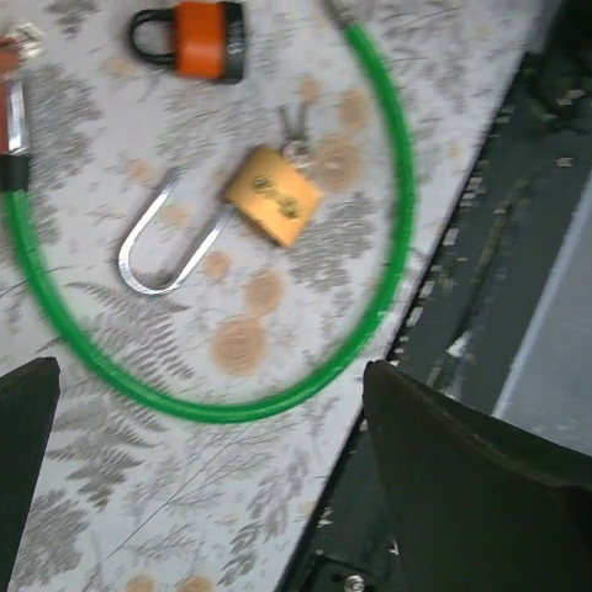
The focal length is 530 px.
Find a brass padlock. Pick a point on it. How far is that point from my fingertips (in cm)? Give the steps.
Where the fingertips would meet: pixel (210, 368), depth ≈ 14.9 cm
Brass padlock: pixel (275, 196), depth ≈ 34.4 cm
Forward = object depth − fingertip depth = 34.4 − 14.9 = 19.5 cm
Right of the fingertips ≈ 3.9 cm
Down from the fingertips ≈ -8.7 cm
Distance = √(forward² + right² + down²) = √(19.5² + 3.9² + (-8.7)²) = 21.7 cm
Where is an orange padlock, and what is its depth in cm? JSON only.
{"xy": [225, 36], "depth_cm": 31.6}
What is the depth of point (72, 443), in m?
0.324
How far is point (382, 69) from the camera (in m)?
0.374
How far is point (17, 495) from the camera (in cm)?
12.0
